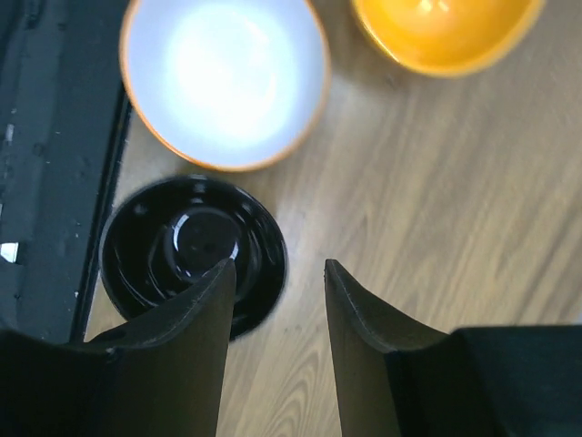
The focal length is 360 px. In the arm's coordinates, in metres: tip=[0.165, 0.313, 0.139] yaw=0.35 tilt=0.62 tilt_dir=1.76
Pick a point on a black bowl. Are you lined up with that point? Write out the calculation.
Black bowl: at (183, 223)
Going straight down, the gripper lands at: (270, 224)
Gap right in the image ≈ -0.061 m
Gap up in the image ≈ -0.010 m
Image right, in the arm's axes = (cos(yaw), sin(yaw)) = (cos(0.35), sin(0.35)) = (0.939, 0.343)
Image up, in the arm's axes = (-sin(yaw), cos(yaw)) = (-0.343, 0.939)
Move = gap right × image right + gap up × image up = -0.061 × (0.939, 0.343) + (-0.010) × (-0.343, 0.939) = (-0.054, -0.030) m
Target = tip + move = (0.165, 0.313) + (-0.054, -0.030) = (0.111, 0.283) m
Length of the move = √((-0.054)² + (-0.030)²) = 0.062 m
Lined up (within 0.02 m)? 0.062 ≥ 0.02, so no
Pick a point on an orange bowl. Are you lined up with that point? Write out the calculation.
Orange bowl: at (446, 38)
Going straight down, the gripper lands at: (270, 224)
Gap right in the image ≈ 0.114 m
Gap up in the image ≈ 0.109 m
Image right, in the arm's axes = (cos(yaw), sin(yaw)) = (cos(0.35), sin(0.35)) = (0.939, 0.343)
Image up, in the arm's axes = (-sin(yaw), cos(yaw)) = (-0.343, 0.939)
Move = gap right × image right + gap up × image up = 0.114 × (0.939, 0.343) + 0.109 × (-0.343, 0.939) = (0.070, 0.141) m
Target = tip + move = (0.165, 0.313) + (0.070, 0.141) = (0.235, 0.454) m
Length of the move = √(0.070² + 0.141²) = 0.157 m
Lined up (within 0.02 m)? 0.157 ≥ 0.02, so no
